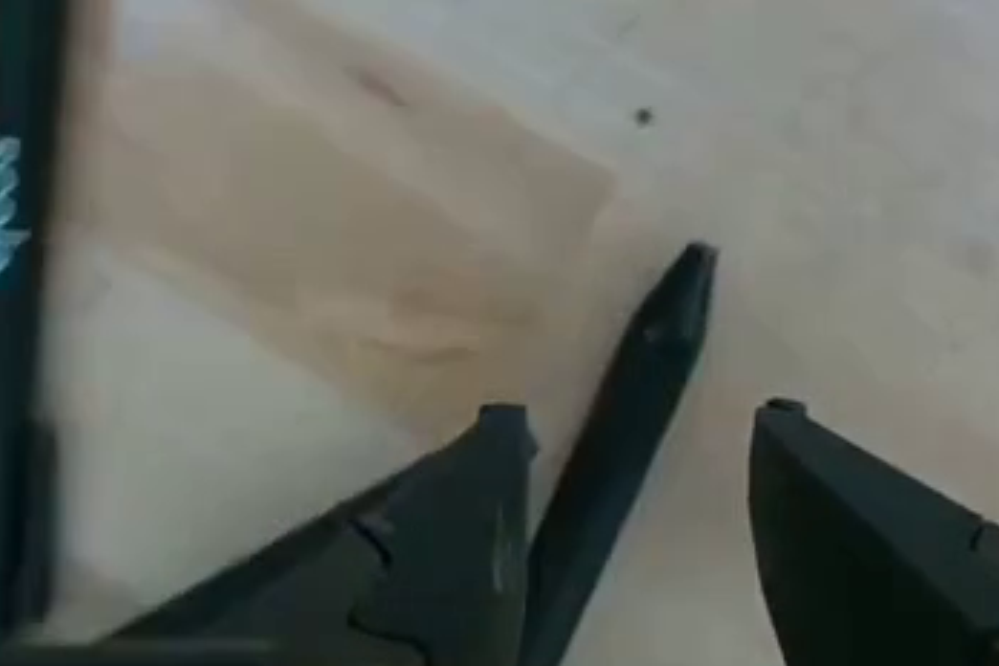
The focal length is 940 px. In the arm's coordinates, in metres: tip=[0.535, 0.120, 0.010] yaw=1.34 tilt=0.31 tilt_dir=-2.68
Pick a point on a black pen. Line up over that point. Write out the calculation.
Black pen: at (635, 371)
Going straight down, the gripper lands at: (665, 436)
Gap right in the image ≈ -0.004 m
Gap up in the image ≈ 0.008 m
Image right, in the arm's axes = (cos(yaw), sin(yaw)) = (cos(1.34), sin(1.34)) = (0.229, 0.973)
Image up, in the arm's axes = (-sin(yaw), cos(yaw)) = (-0.973, 0.229)
Move = gap right * image right + gap up * image up = -0.004 * (0.229, 0.973) + 0.008 * (-0.973, 0.229) = (-0.009, -0.002) m
Goal = tip + move = (0.535, 0.120) + (-0.009, -0.002) = (0.526, 0.118) m
Length of the move = sqrt((-0.009)^2 + (-0.002)^2) = 0.009 m
Lined up already (within 0.02 m)? 0.009 < 0.02, so yes
